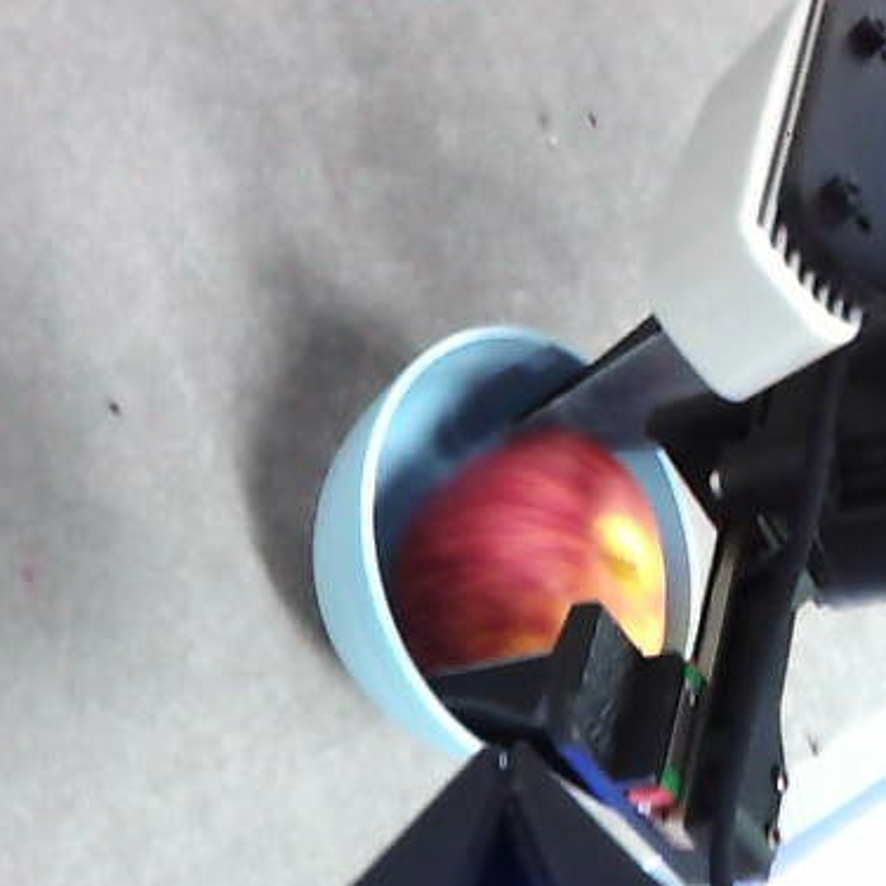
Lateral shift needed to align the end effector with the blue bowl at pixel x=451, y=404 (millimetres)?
Left 15 mm.
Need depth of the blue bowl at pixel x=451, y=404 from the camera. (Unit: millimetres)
About 284 mm.
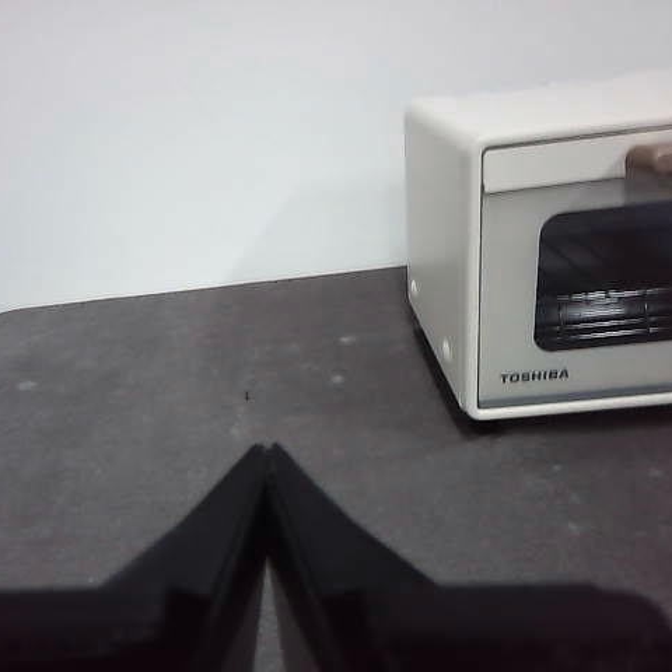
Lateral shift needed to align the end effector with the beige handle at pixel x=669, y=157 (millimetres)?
Right 201 mm.
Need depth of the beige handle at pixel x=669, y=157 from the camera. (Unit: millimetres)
About 318 mm.
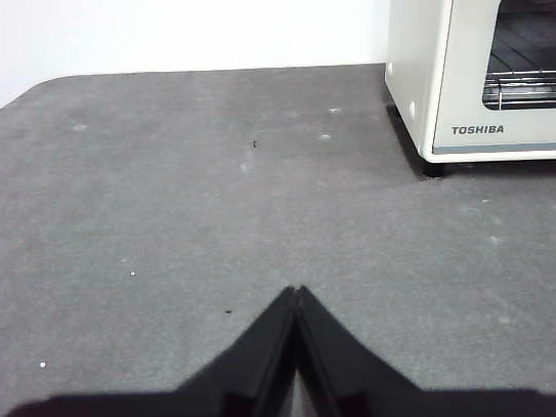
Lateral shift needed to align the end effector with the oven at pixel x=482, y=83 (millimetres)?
Right 143 mm.
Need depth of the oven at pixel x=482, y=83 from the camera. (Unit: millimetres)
About 360 mm.
